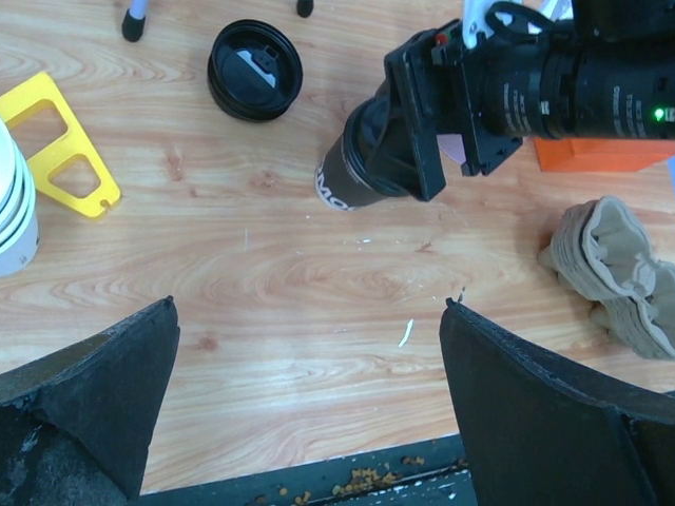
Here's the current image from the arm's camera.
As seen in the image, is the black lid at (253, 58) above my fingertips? yes
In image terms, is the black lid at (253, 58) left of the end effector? yes
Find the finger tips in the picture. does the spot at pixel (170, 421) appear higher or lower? lower
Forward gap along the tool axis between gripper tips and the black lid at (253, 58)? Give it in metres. 0.355
